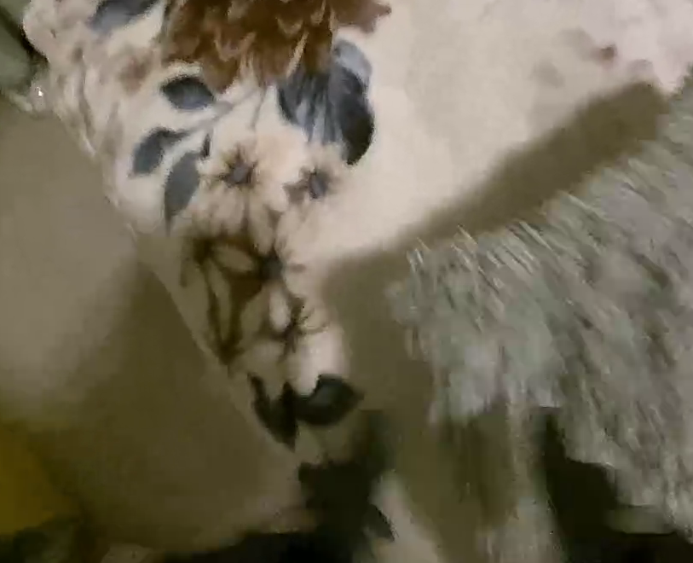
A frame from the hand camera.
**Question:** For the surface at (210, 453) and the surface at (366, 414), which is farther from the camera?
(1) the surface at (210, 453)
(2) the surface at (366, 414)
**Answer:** 1

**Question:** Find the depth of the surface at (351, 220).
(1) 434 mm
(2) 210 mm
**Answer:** 2

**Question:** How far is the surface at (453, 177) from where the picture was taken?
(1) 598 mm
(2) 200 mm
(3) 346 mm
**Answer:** 2

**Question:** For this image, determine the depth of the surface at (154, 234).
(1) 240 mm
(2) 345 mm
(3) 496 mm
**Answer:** 1

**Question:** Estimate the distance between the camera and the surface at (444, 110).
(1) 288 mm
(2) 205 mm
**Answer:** 2

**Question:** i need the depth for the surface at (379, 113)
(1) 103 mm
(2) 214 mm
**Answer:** 2

